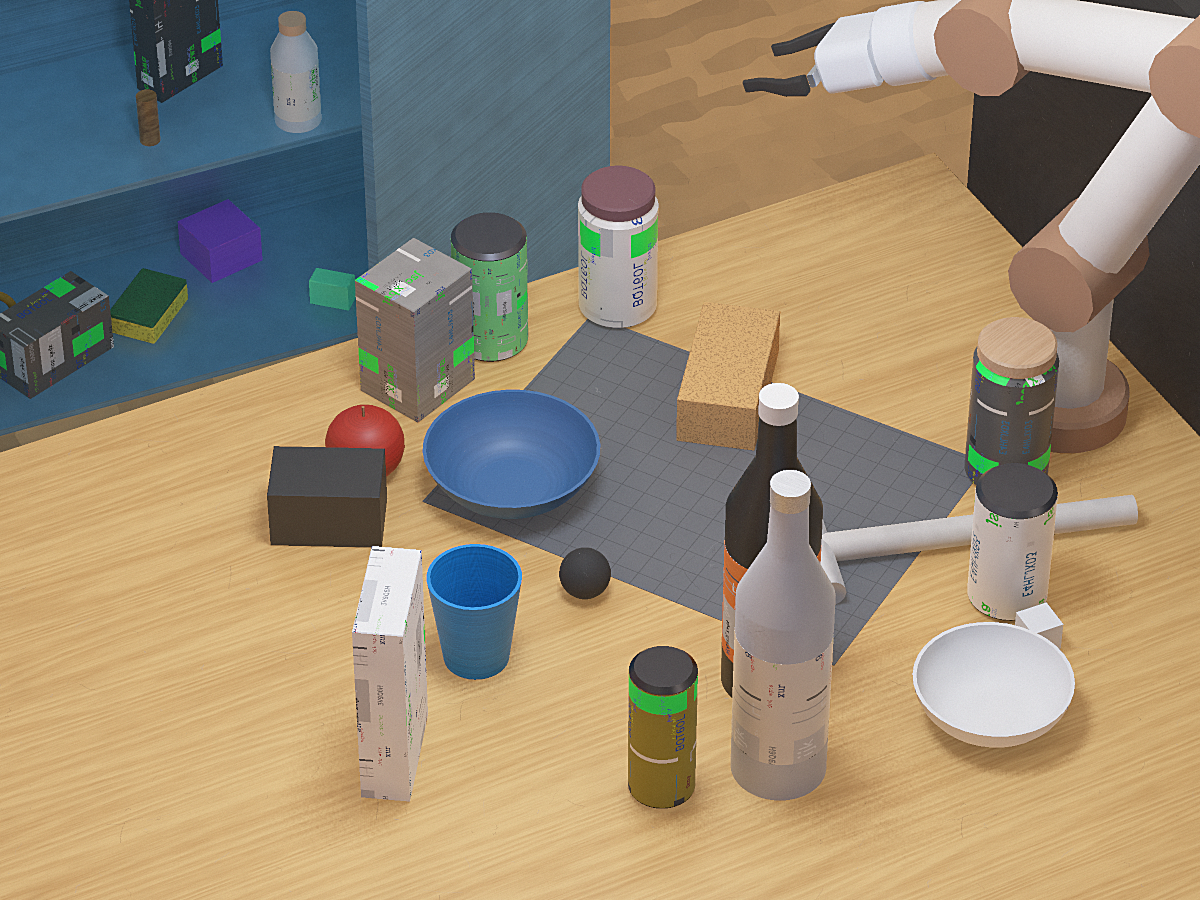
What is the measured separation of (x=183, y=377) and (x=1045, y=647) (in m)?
1.633

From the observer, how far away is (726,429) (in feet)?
11.378

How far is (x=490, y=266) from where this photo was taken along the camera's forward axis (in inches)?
137.41

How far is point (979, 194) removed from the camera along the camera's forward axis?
3.842m

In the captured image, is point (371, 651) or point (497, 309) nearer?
point (371, 651)

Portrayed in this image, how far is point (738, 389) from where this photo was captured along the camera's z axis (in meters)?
3.465

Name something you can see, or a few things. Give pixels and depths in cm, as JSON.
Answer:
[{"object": "can", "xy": [495, 282], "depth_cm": 350.3}]

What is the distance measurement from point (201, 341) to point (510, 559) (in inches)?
59.06

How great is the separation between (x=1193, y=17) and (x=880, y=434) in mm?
445

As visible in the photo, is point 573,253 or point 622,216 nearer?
point 622,216

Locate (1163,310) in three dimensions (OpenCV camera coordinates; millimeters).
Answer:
(499, -123, 3584)

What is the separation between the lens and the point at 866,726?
10.608ft

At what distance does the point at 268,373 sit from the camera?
3.556m

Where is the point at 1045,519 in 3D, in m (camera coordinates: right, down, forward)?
(0.358, 0.056, 3.254)

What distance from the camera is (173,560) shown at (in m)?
3.377

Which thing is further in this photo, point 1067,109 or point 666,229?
point 666,229

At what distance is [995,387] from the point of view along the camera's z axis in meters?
3.355

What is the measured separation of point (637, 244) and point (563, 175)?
3.491 feet
